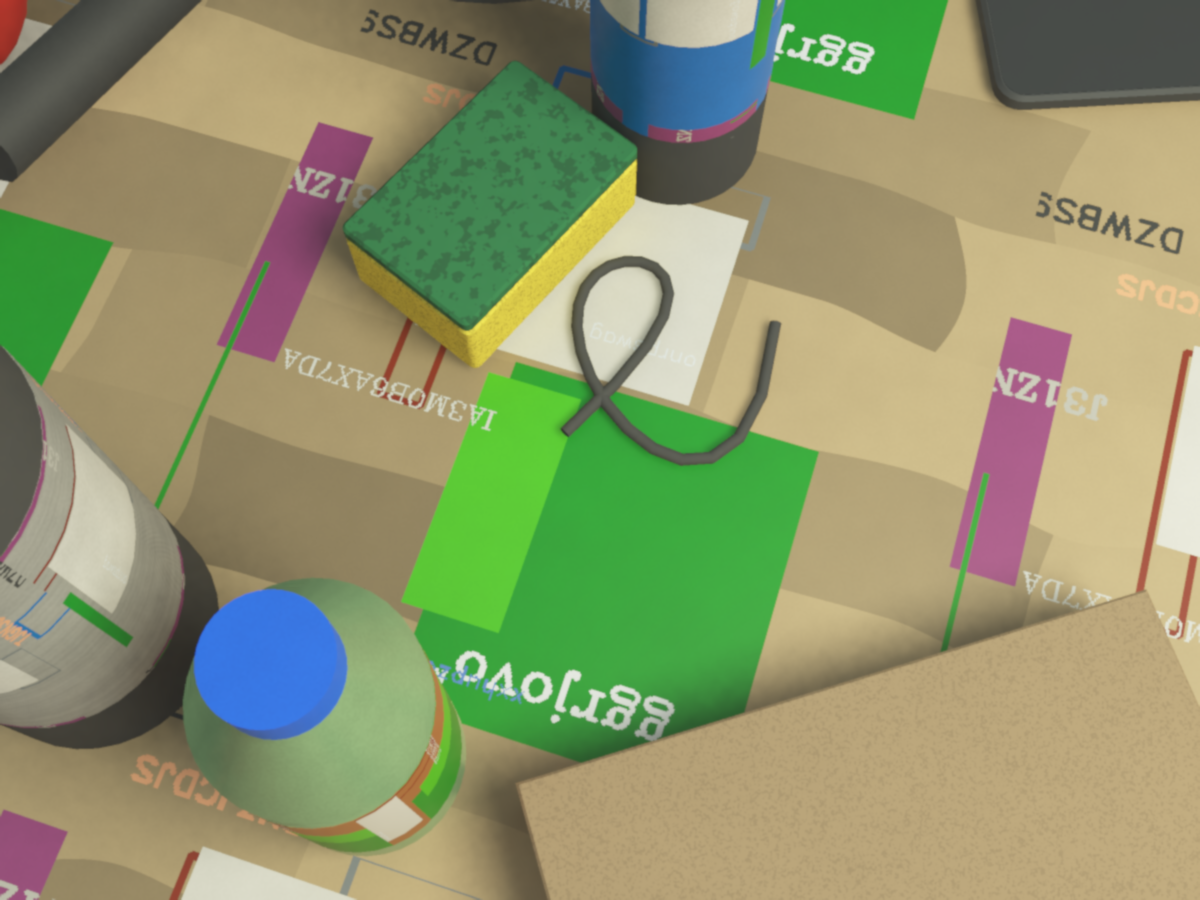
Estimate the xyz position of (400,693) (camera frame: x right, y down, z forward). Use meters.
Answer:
(-0.046, 0.057, 0.329)

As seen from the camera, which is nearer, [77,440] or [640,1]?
[77,440]

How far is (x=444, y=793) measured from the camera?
0.40 metres

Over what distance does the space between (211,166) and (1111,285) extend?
31.8cm

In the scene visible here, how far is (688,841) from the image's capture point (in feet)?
1.27

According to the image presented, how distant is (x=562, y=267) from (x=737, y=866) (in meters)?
0.20

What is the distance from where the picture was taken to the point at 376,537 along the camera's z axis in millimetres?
455

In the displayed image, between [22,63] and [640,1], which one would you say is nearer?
[22,63]

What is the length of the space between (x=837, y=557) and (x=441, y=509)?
128 millimetres

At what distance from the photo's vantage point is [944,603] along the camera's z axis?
0.45 m

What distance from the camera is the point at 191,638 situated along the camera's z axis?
0.42 metres

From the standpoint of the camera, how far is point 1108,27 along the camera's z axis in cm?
51.3

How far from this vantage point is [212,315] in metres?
0.48

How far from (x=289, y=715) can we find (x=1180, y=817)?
0.815 ft

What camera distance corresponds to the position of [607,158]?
46.2 centimetres

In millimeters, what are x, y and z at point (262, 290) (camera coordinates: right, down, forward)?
(-116, -55, 486)

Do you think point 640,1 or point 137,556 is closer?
point 137,556
